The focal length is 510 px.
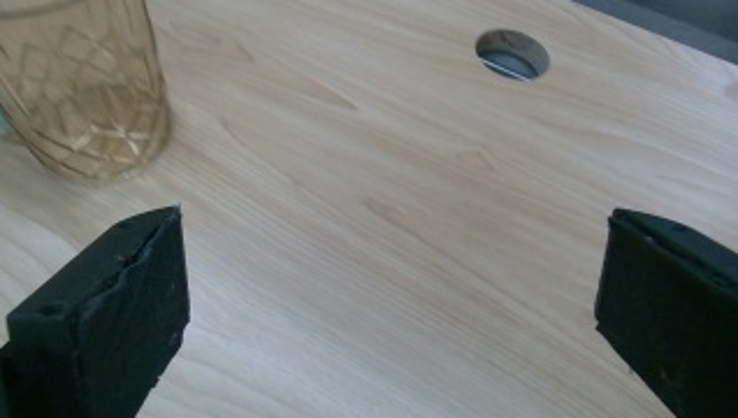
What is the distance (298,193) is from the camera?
0.837ft

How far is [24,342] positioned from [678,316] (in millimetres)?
90

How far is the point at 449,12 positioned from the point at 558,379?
25.1cm

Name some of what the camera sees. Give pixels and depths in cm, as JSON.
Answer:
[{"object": "tumbler", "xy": [40, 45], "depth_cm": 17.0}]

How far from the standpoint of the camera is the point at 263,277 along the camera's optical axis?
228mm

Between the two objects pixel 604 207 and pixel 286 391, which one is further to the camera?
pixel 604 207

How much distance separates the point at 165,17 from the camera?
12.40 inches

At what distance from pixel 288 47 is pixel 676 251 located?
0.904ft

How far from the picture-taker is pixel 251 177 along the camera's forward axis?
0.844 feet

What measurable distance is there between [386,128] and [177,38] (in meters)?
0.144

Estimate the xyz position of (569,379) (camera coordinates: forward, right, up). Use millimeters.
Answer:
(222, 86, -74)

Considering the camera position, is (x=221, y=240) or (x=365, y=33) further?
(x=365, y=33)

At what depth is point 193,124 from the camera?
0.271 metres

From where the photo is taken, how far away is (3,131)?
0.239 m

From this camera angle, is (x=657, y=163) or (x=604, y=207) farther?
(x=657, y=163)

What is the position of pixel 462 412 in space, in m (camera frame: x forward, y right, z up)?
(0.208, 0.038, -0.083)

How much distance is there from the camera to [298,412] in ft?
0.656

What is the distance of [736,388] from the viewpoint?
6.9cm
